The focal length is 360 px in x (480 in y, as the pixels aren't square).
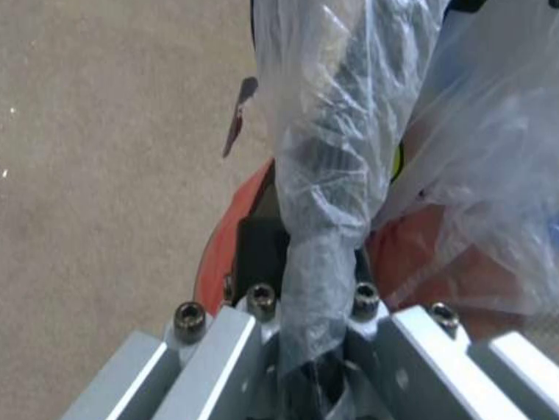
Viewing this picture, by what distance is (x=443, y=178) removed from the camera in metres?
0.191

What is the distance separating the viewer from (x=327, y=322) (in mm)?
91

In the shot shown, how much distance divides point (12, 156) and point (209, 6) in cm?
47.2

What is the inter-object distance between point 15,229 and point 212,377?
50.7cm

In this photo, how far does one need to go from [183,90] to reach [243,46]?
0.593 ft

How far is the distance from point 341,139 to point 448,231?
0.139 m

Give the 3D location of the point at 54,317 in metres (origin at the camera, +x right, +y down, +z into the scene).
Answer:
(-0.282, 0.101, 0.430)

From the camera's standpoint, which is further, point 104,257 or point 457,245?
point 104,257

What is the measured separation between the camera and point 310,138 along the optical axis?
0.095m

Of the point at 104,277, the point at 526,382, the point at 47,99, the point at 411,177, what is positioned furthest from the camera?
the point at 47,99

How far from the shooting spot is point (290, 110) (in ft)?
0.327

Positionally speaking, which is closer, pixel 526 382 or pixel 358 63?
pixel 526 382

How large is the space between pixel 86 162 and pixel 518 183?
1.764 feet

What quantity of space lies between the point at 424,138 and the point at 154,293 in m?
0.415

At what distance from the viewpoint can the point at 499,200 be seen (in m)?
0.195

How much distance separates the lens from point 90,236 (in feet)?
1.603

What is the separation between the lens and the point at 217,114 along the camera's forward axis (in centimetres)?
67.3

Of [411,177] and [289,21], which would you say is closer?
[289,21]

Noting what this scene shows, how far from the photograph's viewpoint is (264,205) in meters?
0.126

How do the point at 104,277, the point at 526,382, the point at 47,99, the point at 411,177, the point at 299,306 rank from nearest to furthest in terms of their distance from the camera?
the point at 526,382 → the point at 299,306 → the point at 411,177 → the point at 104,277 → the point at 47,99

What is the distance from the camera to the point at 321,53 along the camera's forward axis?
95mm

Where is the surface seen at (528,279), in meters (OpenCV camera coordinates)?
(0.138, 0.029, 0.208)

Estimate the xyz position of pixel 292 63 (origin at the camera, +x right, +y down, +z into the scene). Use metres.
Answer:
(0.004, -0.031, 0.102)
